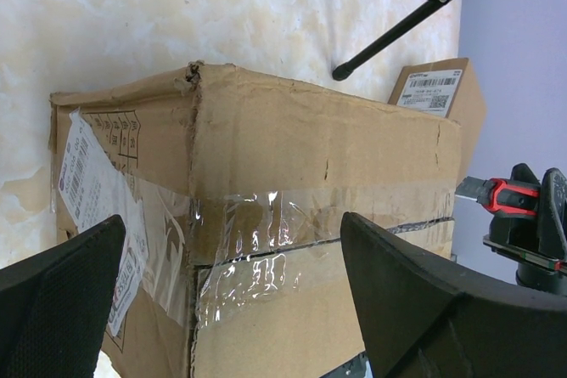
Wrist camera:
Counting only the direction the gripper points, the box located at x=232, y=155 is ahead of the jaw tips by 9 mm.
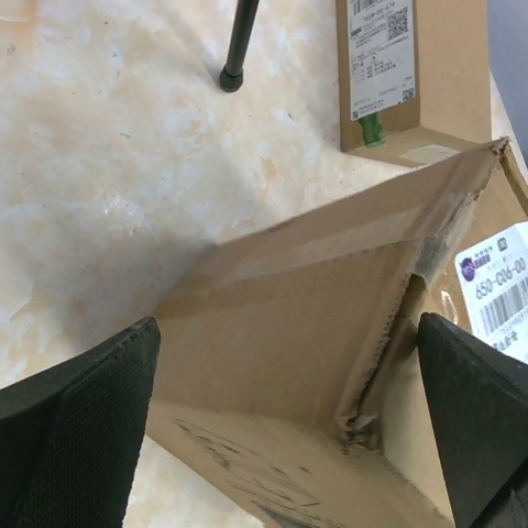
Counting only the direction the gripper points, the white shipping label located at x=381, y=46 is ahead of the jaw tips by 347 mm.
